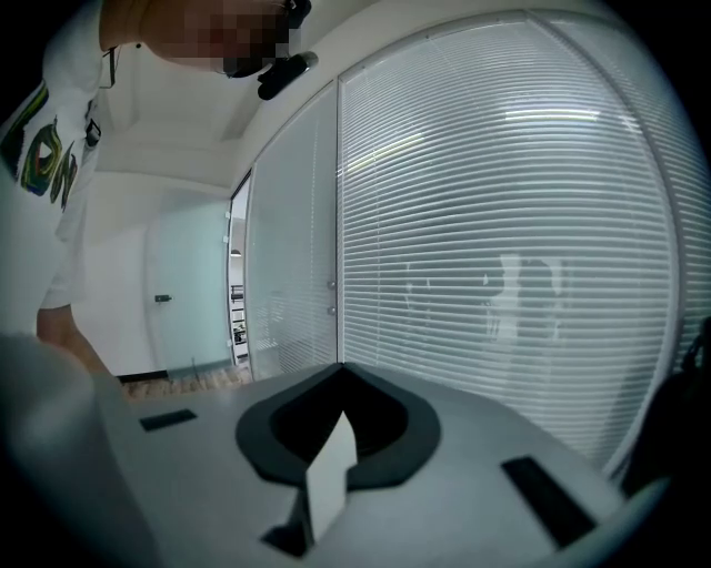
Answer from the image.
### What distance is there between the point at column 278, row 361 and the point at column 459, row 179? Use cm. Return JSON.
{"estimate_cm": 127.7}

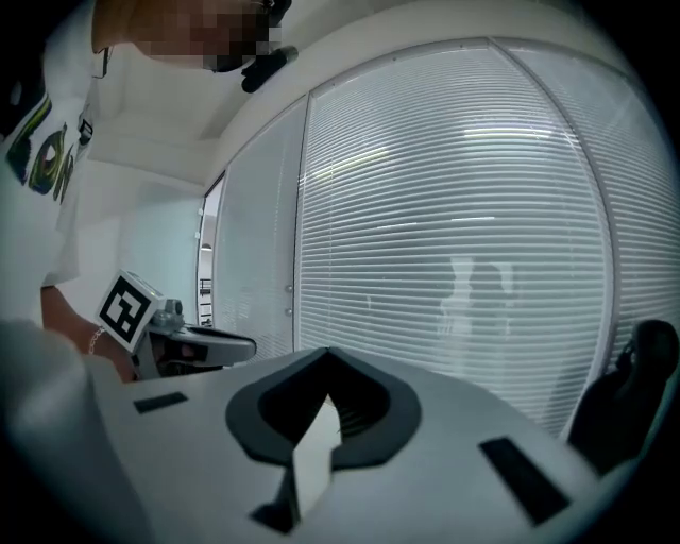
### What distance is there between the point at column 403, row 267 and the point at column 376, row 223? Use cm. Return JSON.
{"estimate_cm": 16.1}

